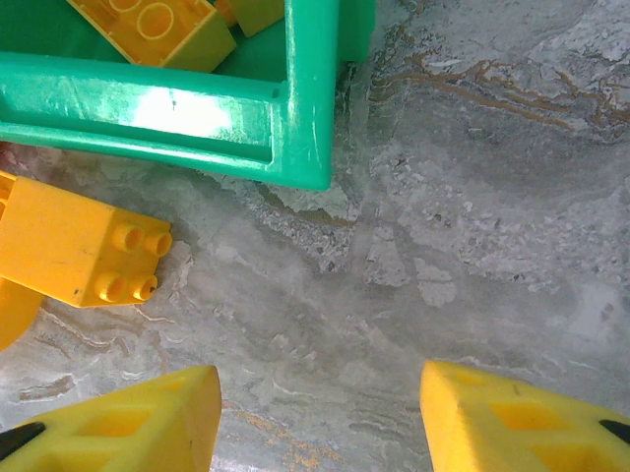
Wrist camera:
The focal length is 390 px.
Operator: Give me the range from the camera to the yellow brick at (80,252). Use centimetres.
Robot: about 11 centimetres
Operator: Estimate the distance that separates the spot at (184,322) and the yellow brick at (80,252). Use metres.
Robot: about 0.04 metres
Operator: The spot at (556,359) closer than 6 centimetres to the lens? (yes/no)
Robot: no
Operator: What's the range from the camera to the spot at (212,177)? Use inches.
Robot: about 6 inches
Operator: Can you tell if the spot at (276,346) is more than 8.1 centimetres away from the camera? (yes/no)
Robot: yes
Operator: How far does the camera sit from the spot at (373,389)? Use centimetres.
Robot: about 12 centimetres
